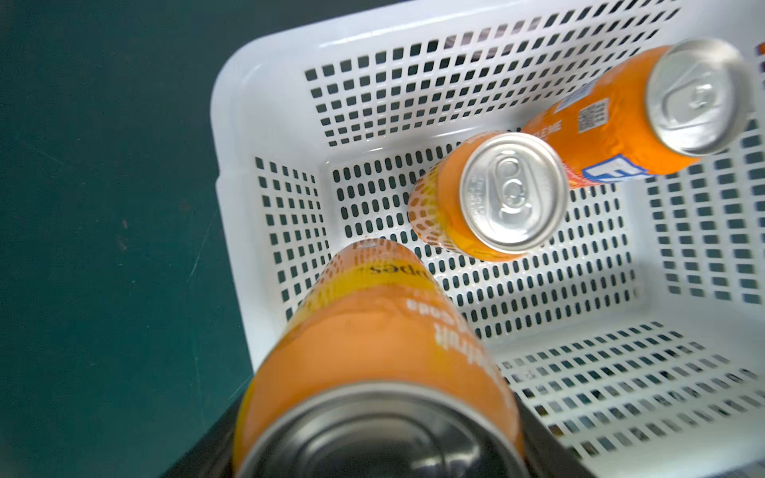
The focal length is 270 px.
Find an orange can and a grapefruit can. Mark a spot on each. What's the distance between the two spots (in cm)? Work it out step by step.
Orange can: pixel (662, 112), depth ≈ 13.1 cm
Grapefruit can: pixel (490, 200), depth ≈ 12.9 cm
Difference across the image ≈ 9.4 cm
Depth difference = 13.1 - 12.9 = 0.2 cm
Distance = √(difference across the image² + depth difference²) = √(9.4² + 0.2²) = 9.4 cm
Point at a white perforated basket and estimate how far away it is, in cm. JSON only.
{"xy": [620, 324], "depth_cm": 23.9}
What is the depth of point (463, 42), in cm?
16.2
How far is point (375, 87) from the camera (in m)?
0.176
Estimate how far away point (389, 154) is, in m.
0.241
